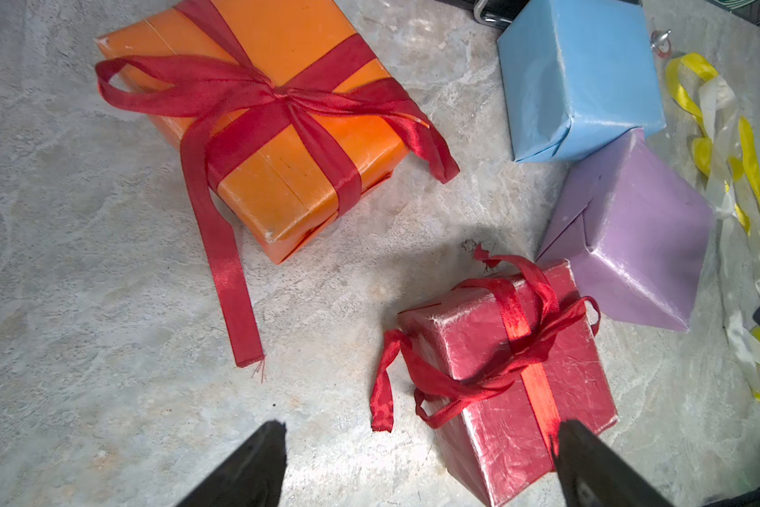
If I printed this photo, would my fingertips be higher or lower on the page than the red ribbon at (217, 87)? lower
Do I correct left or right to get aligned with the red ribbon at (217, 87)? left
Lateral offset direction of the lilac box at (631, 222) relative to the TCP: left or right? right
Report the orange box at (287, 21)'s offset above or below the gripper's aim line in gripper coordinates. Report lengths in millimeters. up: 128 millimeters
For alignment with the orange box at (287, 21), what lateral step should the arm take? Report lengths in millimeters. left: 85 millimeters
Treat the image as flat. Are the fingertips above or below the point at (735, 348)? below
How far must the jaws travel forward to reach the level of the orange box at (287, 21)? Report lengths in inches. 6.9 inches
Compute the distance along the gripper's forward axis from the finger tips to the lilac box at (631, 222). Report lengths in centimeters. 19.6 centimeters
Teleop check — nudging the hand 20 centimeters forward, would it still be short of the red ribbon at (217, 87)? no
